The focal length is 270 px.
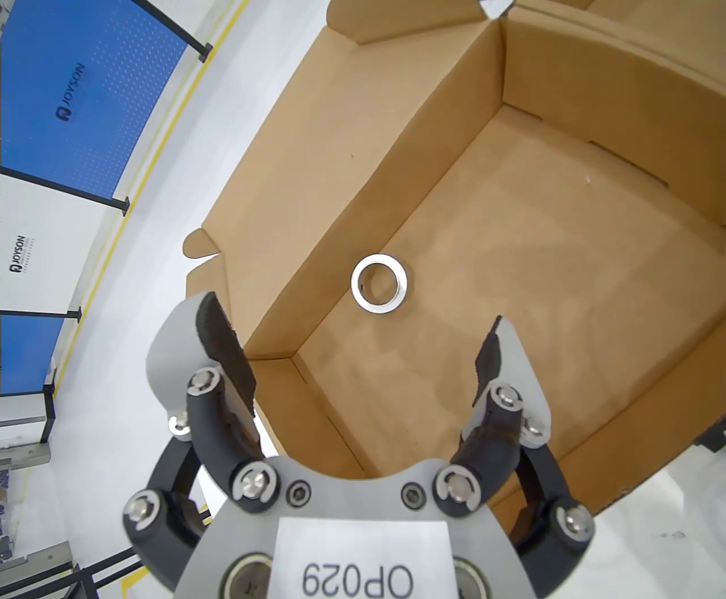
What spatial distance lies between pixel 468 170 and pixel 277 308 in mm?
191

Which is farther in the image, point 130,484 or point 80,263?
point 80,263

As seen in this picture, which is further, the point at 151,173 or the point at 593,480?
the point at 151,173

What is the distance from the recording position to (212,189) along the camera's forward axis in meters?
1.574

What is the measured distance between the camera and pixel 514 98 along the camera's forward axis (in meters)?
0.192

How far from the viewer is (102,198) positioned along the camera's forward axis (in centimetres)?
207.0

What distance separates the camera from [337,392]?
245 mm

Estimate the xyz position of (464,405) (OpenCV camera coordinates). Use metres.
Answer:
(0.082, 0.073, 0.195)

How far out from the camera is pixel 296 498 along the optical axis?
60 mm

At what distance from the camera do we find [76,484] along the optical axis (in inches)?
86.04

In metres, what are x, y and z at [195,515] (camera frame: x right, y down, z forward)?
(-0.041, 0.056, 0.068)

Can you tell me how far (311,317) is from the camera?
10.00 inches

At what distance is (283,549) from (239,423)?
3.6 centimetres

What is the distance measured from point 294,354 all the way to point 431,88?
0.803 ft

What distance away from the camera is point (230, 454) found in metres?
0.066

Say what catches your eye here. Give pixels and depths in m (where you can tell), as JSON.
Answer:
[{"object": "ring", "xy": [379, 282]}, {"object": "box", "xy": [368, 170], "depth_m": 0.191}]

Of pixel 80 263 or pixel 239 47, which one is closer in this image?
pixel 239 47

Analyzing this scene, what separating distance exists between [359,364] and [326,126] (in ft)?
0.696
